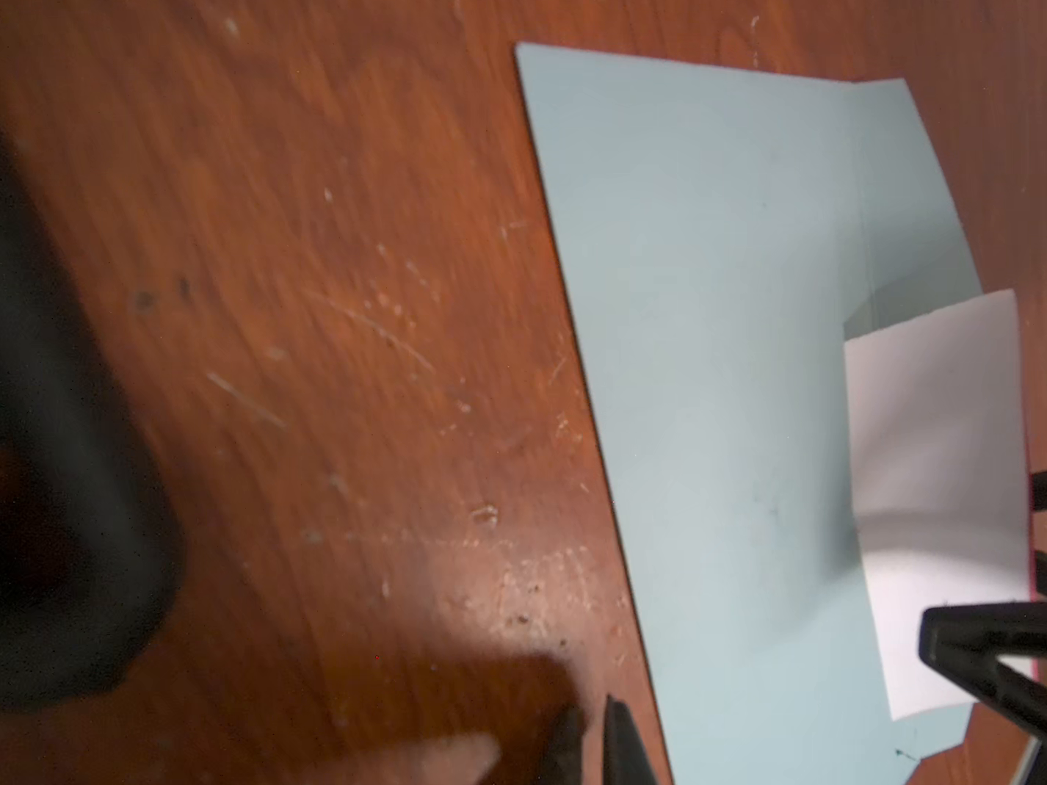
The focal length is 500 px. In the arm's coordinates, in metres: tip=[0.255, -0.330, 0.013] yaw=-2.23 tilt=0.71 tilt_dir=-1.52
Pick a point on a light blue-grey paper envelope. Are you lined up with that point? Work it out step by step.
Light blue-grey paper envelope: pixel (750, 208)
Spot straight below the gripper: (567, 712)
Error right in the picture ~ 0.054 m
Error up in the picture ~ 0.107 m
Picture right, in the arm's axes = (cos(yaw), sin(yaw)) = (cos(-2.23), sin(-2.23)) = (-0.612, -0.790)
Picture up, in the arm's axes = (-sin(yaw), cos(yaw)) = (0.790, -0.612)
Move = error right * picture right + error up * picture up = 0.054 * (-0.612, -0.790) + 0.107 * (0.790, -0.612) = (0.051, -0.108) m
Goal = tip + move = (0.255, -0.330) + (0.051, -0.108) = (0.306, -0.438) m
Length of the move = sqrt(0.051**2 + (-0.108)**2) = 0.119 m
Lined up (within 0.02 m)? 0.119 >= 0.02, so no
